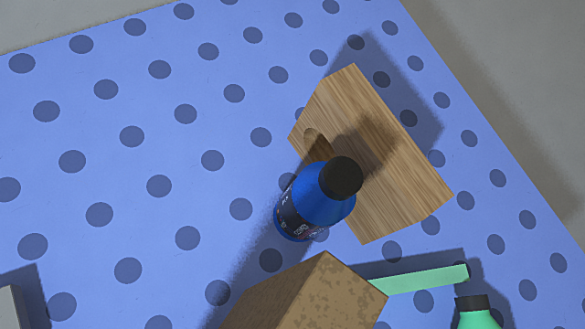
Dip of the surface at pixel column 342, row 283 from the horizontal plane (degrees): 0 degrees
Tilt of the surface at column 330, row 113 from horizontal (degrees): 90 degrees
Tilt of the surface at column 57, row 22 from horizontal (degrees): 90 degrees
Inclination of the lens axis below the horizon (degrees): 66 degrees
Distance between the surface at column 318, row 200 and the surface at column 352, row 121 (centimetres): 7 centimetres
